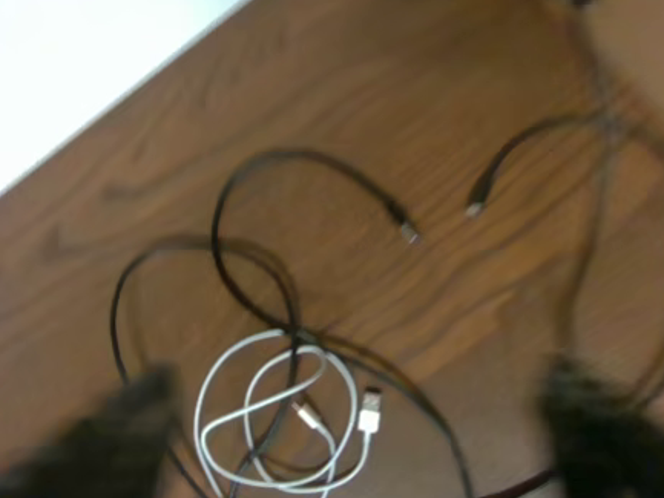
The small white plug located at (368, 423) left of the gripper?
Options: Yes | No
No
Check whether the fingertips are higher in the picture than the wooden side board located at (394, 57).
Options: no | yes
no
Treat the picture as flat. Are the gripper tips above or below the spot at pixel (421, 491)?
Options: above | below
above
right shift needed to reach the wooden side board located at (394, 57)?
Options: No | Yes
Yes
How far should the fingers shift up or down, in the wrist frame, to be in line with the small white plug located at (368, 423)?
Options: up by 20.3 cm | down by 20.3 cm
down by 20.3 cm
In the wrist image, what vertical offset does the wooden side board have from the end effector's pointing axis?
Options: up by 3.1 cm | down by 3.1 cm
up by 3.1 cm
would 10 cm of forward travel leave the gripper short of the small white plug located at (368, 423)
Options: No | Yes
Yes
